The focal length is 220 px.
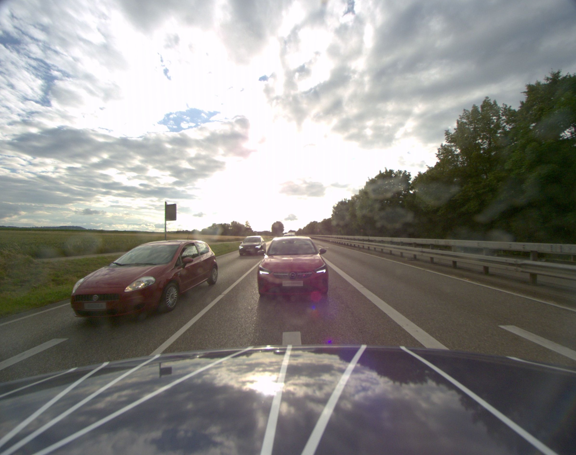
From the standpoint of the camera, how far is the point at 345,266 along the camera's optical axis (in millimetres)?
10433

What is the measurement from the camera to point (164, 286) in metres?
4.35

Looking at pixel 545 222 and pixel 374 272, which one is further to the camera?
pixel 545 222

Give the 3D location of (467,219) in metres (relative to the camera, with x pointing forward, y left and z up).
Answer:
(22.90, -18.79, 0.84)

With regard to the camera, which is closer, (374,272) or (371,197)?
(374,272)

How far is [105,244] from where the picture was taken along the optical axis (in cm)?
1834

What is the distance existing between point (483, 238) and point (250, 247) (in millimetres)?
22881

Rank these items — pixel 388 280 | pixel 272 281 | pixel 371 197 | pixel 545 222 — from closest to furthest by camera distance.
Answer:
pixel 272 281
pixel 388 280
pixel 545 222
pixel 371 197

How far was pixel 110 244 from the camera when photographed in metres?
19.4

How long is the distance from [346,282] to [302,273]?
2994mm

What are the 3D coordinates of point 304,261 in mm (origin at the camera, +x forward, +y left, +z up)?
(5477, -409, -870)

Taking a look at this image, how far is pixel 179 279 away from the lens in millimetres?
4972

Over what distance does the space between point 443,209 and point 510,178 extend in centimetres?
689

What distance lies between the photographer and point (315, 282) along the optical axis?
15.4ft

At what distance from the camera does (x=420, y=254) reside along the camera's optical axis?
9.74 meters

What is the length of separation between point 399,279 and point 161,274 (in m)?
6.96

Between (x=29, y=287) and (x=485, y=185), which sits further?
(x=485, y=185)

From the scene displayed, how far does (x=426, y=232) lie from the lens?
1204 inches

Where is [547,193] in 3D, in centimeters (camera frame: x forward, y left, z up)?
(1359, -1616, 210)

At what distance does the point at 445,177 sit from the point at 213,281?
2428 cm

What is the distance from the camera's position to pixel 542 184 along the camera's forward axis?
1322 cm

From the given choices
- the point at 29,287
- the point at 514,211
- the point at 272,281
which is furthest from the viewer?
the point at 514,211

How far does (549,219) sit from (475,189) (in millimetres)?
5001
